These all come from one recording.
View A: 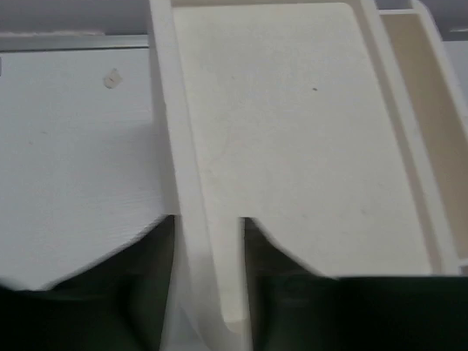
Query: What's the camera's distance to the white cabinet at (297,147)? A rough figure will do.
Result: 10 inches
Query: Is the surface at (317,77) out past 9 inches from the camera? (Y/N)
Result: Y
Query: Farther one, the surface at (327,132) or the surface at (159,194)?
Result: the surface at (159,194)
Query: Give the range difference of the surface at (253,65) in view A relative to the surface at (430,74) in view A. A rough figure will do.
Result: -3 inches
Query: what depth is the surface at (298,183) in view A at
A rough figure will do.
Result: 10 inches
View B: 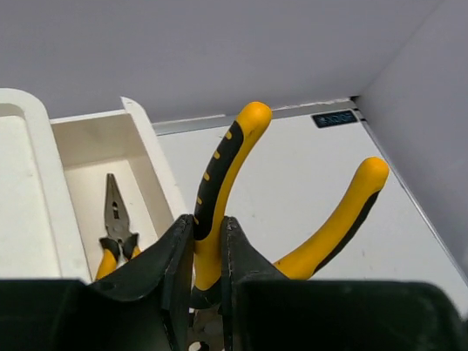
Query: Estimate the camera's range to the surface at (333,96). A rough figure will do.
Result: 30 inches
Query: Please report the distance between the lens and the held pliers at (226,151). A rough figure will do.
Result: 5 inches
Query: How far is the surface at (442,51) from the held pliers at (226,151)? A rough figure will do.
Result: 26 inches
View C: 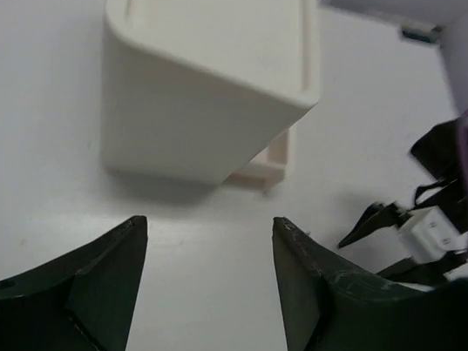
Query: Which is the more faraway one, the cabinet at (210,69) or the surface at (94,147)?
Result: the surface at (94,147)
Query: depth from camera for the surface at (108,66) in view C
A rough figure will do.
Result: 11 inches
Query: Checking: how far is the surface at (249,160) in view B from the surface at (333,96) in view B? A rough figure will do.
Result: 11 inches
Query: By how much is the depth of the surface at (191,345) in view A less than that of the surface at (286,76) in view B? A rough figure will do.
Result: 8 inches
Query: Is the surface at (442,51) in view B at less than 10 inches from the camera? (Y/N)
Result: N
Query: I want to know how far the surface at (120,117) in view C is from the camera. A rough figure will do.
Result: 13 inches
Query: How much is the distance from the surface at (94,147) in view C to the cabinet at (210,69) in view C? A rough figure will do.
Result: 11 inches
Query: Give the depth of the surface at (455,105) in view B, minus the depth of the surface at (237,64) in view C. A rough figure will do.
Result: 12 inches
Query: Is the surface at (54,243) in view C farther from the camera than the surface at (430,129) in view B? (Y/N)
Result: N
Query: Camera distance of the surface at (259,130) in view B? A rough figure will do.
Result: 5 inches
